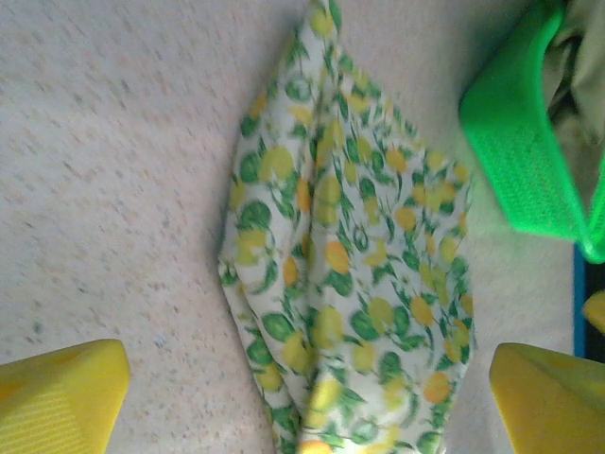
Looking at this photo, is pixel x=14, y=138 or pixel x=538, y=25 farther from where the picture was taken? -> Pixel x=538, y=25.
Straight-line distance, pixel x=103, y=168 to pixel x=14, y=138? -> 4.2 cm.
How much distance separates the camera from pixel x=443, y=126? -> 39.3 cm.
What's the distance from my viewpoint to pixel x=575, y=377? -> 7.0 cm.
Estimate how far from the lens pixel x=370, y=392 is. -> 23.5 cm.
